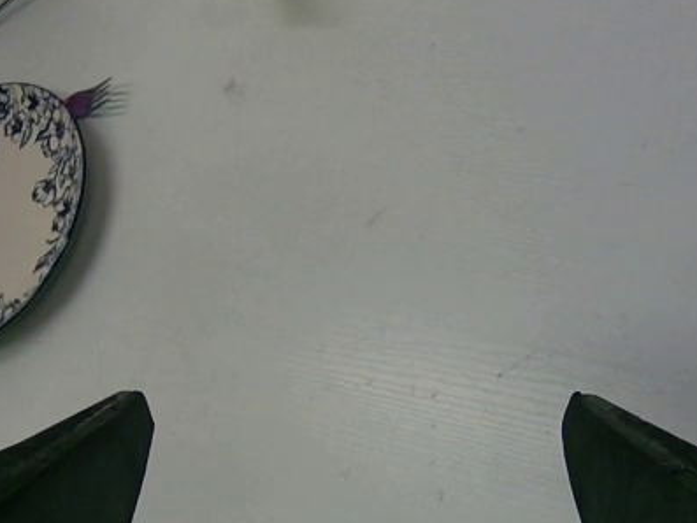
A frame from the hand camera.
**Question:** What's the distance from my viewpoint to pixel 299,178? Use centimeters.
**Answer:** Close to 43.7 centimeters.

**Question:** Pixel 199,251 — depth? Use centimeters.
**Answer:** Looks like 44.5 centimeters.

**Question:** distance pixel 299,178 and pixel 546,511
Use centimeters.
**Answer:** Best guess: 24.2 centimeters.

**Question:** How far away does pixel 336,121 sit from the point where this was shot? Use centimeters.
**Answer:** It's 44.3 centimeters away.

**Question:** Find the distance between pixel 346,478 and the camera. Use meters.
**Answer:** Estimated at 0.356 meters.

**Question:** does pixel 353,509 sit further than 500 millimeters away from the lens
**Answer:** no

